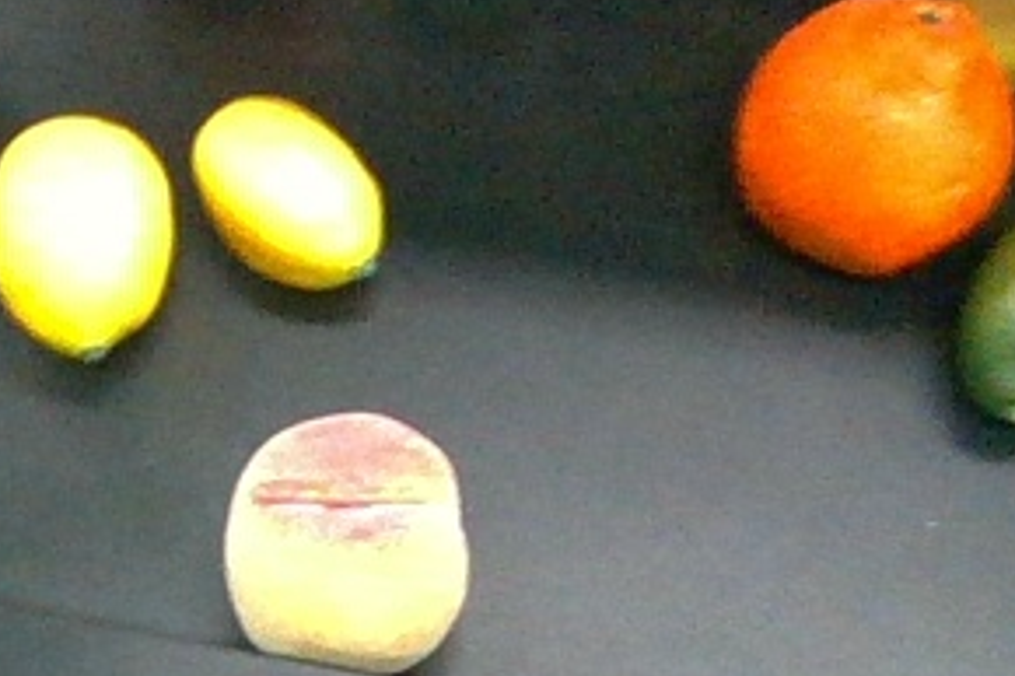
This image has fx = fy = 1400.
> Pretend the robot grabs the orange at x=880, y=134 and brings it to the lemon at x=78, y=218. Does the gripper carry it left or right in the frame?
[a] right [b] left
b
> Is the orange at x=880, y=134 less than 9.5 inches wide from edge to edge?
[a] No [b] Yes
b
